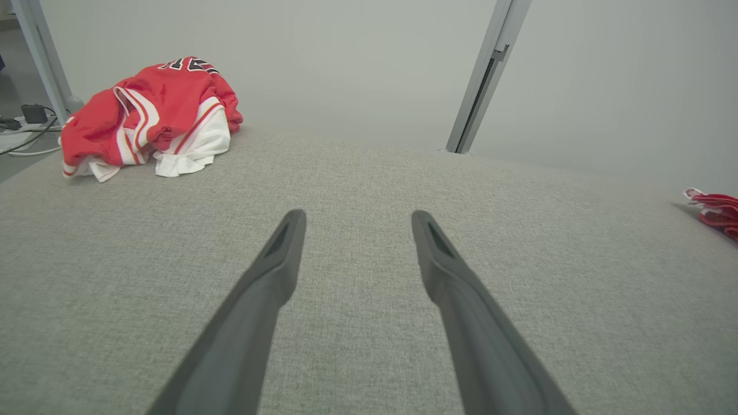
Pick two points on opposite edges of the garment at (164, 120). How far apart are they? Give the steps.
Real size ≈ 18.6 cm
Edges: (62, 147), (236, 102)
Size in the image = √((236 - 62)² + (147 - 102)²) = 180 px
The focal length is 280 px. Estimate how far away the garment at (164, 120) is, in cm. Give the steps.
Depth = focal length · real size / size in the image = 280 · 18.6 / 180 = 28.9 cm
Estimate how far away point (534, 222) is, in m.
0.29
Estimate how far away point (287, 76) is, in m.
0.64
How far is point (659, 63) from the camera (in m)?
0.60
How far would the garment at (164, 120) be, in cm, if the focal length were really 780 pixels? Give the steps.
Depth = focal length · real size / size in the image = 780 · 18.6 / 180 = 80.6 cm
